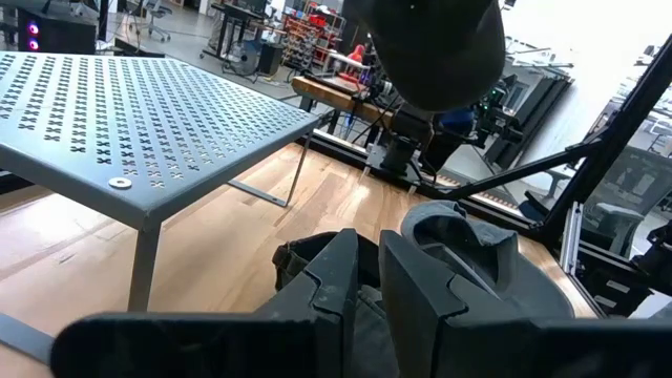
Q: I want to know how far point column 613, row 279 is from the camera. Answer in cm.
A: 81.9 cm or so.
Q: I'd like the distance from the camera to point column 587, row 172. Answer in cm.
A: It's about 71.5 cm away.
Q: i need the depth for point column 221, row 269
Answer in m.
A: Maybe 0.354 m.
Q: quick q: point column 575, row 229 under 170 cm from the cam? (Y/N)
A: Y.
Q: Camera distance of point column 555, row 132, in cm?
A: The camera is 485.8 cm from point column 555, row 132.
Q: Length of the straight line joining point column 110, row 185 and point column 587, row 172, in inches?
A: About 33.2 in apart.
